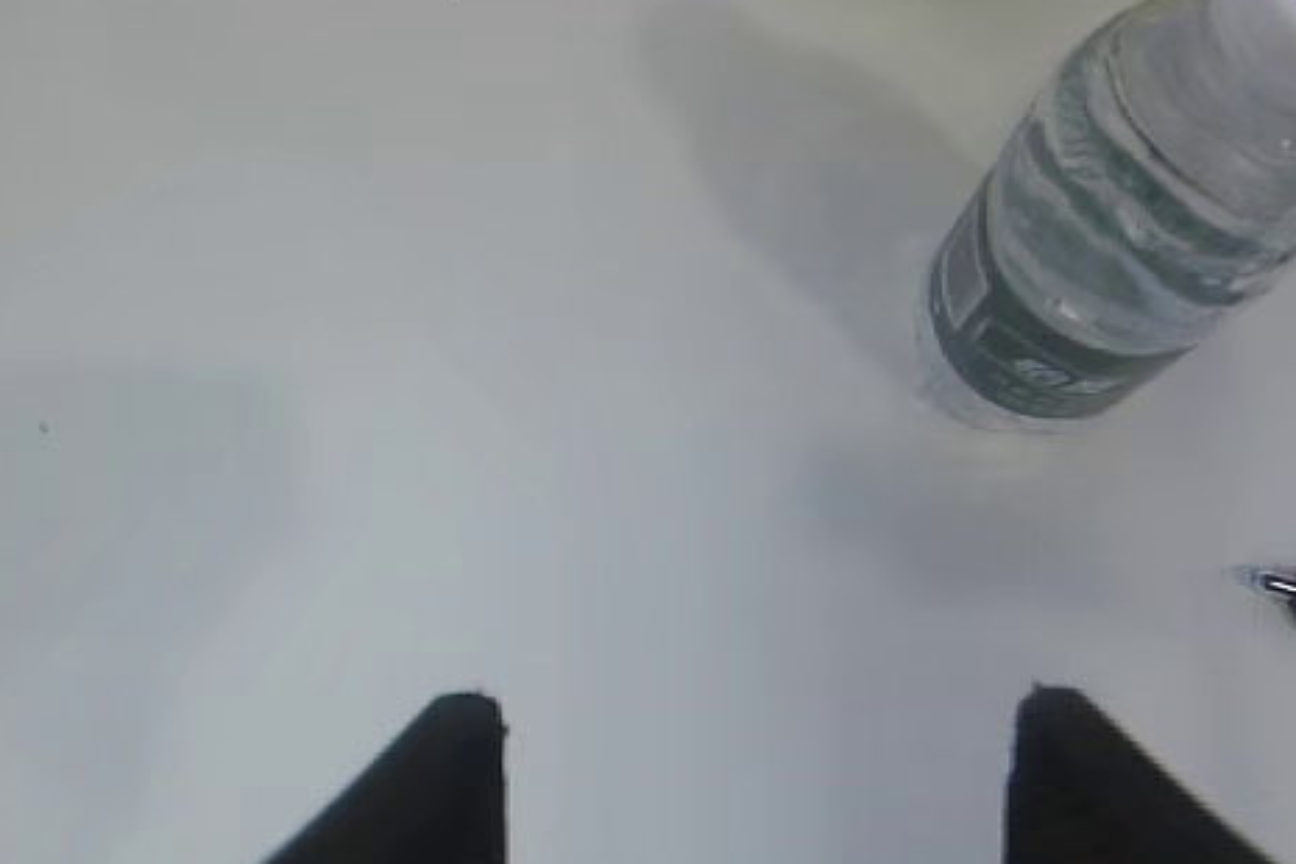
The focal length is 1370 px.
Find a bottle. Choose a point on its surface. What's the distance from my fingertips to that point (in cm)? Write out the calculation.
Where the fingertips would meet: at (757, 791), depth ≈ 12.0 cm
Bottle: at (1180, 160), depth ≈ 23.0 cm
Forward = object depth - fingertip depth = 23.0 - 12.0 = 11.0 cm
Right of the fingertips ≈ 7.3 cm
Down from the fingertips ≈ -7.7 cm
Distance = √(forward² + right² + down²) = √(11.0² + 7.3² + (-7.7)²) = 15.3 cm
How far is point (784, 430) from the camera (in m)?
0.349
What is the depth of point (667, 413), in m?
0.347
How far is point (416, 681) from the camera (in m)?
0.324
